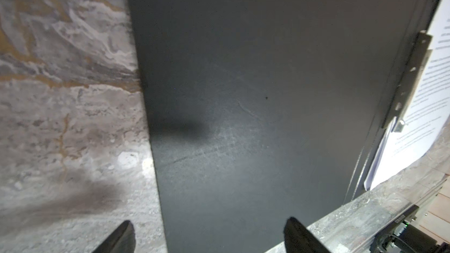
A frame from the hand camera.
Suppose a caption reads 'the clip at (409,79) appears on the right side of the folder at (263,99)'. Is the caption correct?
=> Yes
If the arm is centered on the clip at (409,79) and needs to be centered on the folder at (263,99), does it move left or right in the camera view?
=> Left
